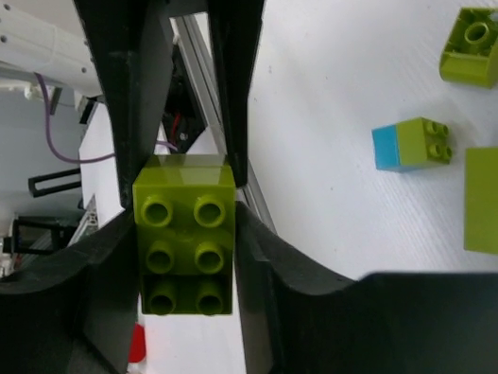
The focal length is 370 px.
- If the camera were centred on the lime green lego near [183, 193] and should pan to centre the lime green brick near [423, 146], which pan direction would be an error, right or left?
= left
- If the frame were rotated by two half-turns, where would the lime green lego near [183, 193] sit relative to the lime green brick near [423, 146], right or left?
= left
- If the two objects were actually the same size, which would look bigger in the image, the lime green brick near [423, 146] or the lime green lego near [183, 193]?
= the lime green lego
